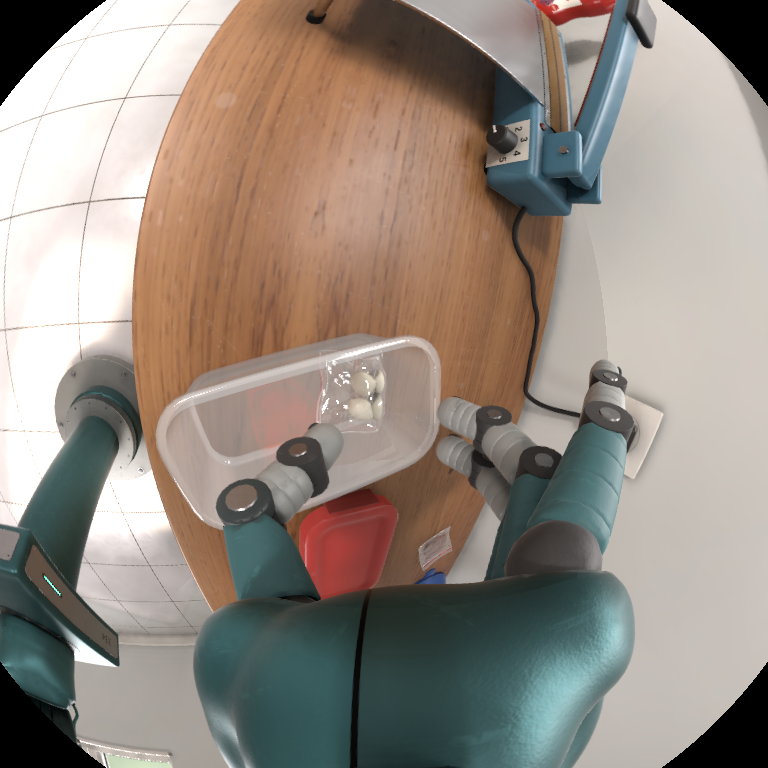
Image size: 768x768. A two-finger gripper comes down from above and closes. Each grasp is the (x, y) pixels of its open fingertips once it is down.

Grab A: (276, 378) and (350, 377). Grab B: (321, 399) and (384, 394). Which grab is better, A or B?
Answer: B

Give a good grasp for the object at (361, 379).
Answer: [[346, 423], [367, 343]]

